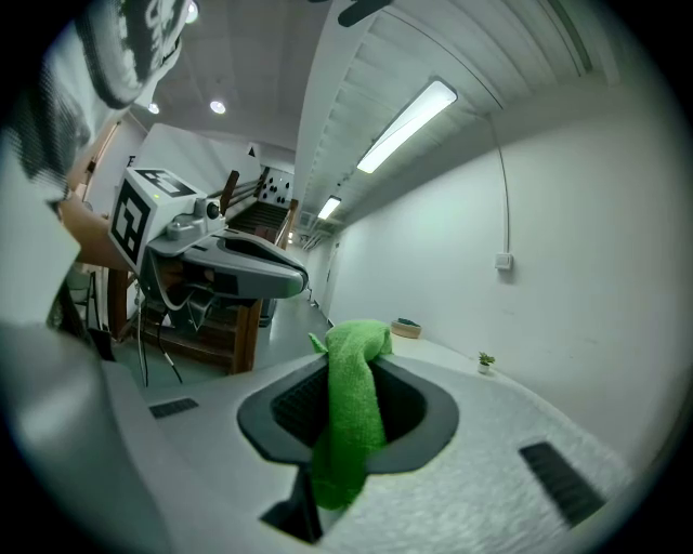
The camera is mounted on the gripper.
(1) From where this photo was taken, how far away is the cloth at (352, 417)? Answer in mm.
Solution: 63 mm.
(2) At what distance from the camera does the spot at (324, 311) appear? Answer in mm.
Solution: 3946 mm.
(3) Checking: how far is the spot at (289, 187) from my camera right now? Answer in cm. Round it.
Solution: 611 cm.
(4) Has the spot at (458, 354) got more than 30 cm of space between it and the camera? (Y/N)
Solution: Y.
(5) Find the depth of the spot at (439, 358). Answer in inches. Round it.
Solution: 30 in.
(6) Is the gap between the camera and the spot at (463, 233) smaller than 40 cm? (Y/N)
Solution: N.
